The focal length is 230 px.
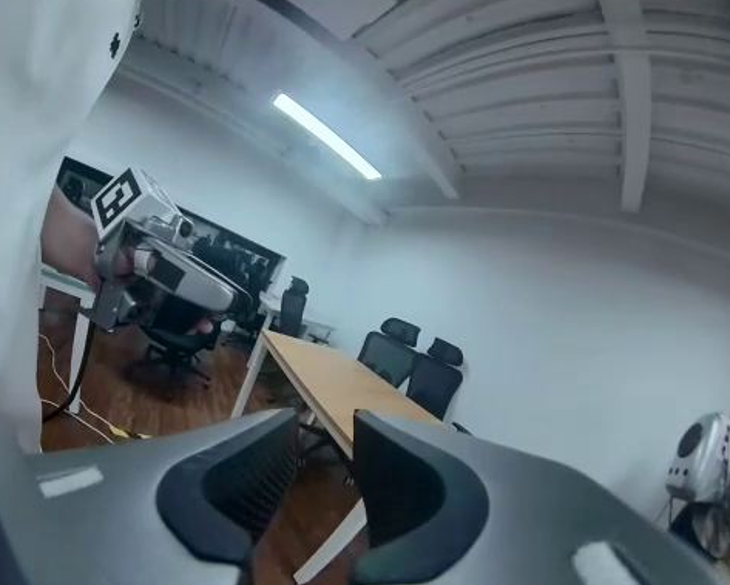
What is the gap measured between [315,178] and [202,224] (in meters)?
1.272

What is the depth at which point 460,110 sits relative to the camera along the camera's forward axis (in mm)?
1306

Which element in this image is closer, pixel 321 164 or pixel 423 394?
pixel 423 394

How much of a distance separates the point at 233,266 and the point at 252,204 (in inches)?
47.13

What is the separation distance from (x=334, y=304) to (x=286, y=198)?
4.431 feet

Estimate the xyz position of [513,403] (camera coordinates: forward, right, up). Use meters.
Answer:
(1.275, 0.949, -0.674)

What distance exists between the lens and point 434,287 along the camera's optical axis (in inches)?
76.77

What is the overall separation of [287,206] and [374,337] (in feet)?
5.944

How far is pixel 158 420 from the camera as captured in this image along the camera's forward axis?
78.7 cm

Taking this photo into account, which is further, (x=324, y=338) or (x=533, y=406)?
(x=324, y=338)

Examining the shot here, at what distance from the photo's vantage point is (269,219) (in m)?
2.377

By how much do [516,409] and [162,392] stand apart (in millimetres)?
2145

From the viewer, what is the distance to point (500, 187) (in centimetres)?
167.7

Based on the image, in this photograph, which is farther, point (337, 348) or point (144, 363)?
point (337, 348)

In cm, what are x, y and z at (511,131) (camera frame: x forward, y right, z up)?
(127.0, 98.6, 104.6)

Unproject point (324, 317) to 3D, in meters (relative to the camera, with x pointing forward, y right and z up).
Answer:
(2.539, -0.443, -0.275)

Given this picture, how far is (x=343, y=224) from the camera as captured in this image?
2907mm

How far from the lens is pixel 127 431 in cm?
60.3

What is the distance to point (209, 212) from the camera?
1996mm

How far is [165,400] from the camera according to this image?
3.090 feet

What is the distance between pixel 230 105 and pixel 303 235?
1535mm
